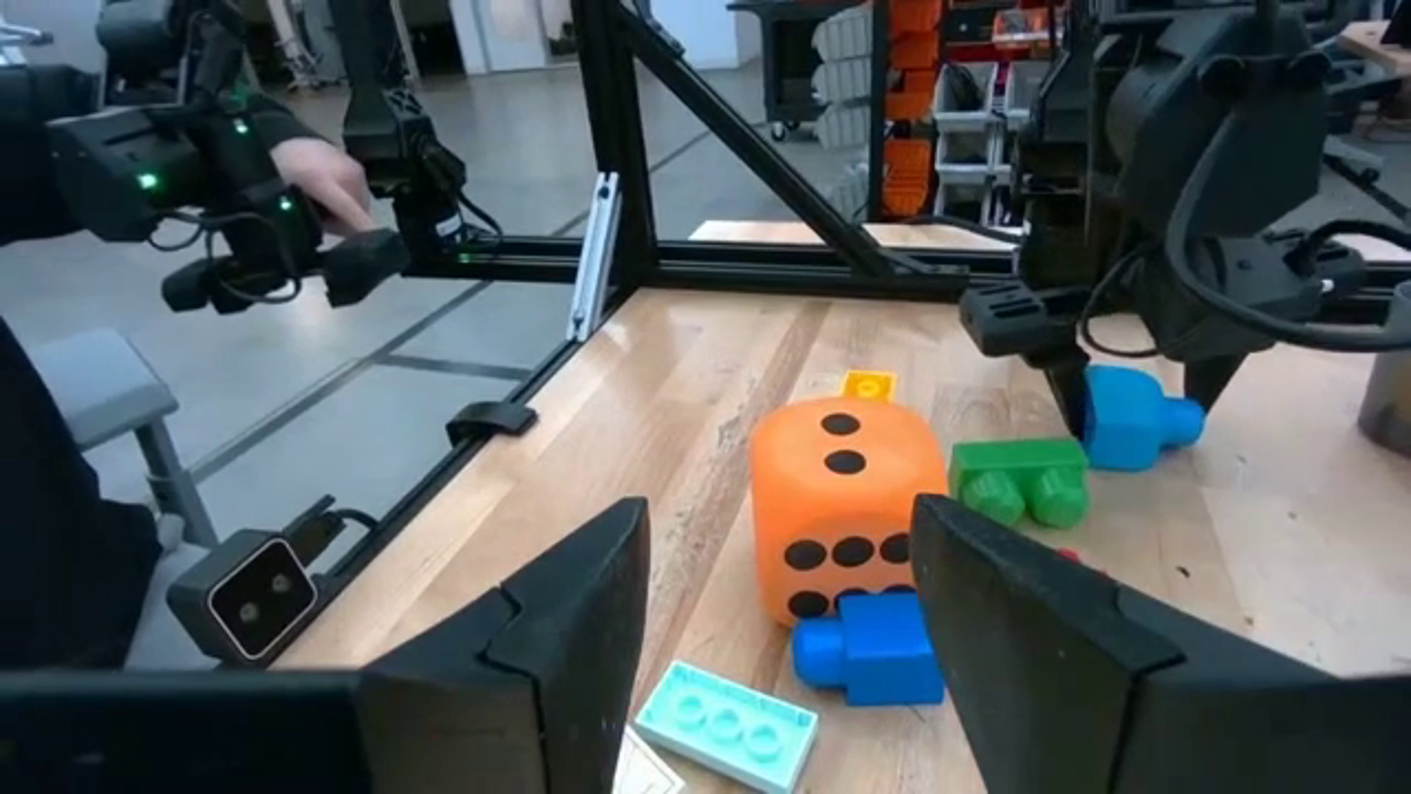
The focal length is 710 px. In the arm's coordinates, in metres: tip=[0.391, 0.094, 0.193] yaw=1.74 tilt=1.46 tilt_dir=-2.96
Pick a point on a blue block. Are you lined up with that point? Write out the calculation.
Blue block: pixel (865, 651)
Spot straight below the gripper: below the image
Gap right in the image ≈ 0.035 m
Gap up in the image ≈ 0.111 m
Image right, in the arm's axes = (cos(yaw), sin(yaw)) = (cos(1.74), sin(1.74)) = (-0.168, 0.986)
Image up, in the arm's axes = (-sin(yaw), cos(yaw)) = (-0.986, -0.168)
Move = gap right × image right + gap up × image up = 0.035 × (-0.168, 0.986) + 0.111 × (-0.986, -0.168) = (-0.115, 0.016) m
Target = tip + move = (0.391, 0.094) + (-0.115, 0.016) = (0.276, 0.110) m
Length of the move = √((-0.115)² + 0.016²) = 0.116 m
Lined up (within 0.02 m)? 0.116 ≥ 0.02, so no
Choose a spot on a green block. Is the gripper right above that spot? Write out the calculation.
Green block: pixel (1017, 477)
Spot straight below the gripper: below the image
Gap right in the image ≈ 0.131 m
Gap up in the image ≈ 0.211 m
Image right, in the arm's axes = (cos(yaw), sin(yaw)) = (cos(1.74), sin(1.74)) = (-0.168, 0.986)
Image up, in the arm's axes = (-sin(yaw), cos(yaw)) = (-0.986, -0.168)
Move = gap right × image right + gap up × image up = 0.131 × (-0.168, 0.986) + 0.211 × (-0.986, -0.168) = (-0.230, 0.094) m
Target = tip + move = (0.391, 0.094) + (-0.230, 0.094) = (0.161, 0.188) m
Length of the move = √((-0.230)² + 0.094²) = 0.248 m
Lined up (within 0.02 m)? 0.248 ≥ 0.02, so no
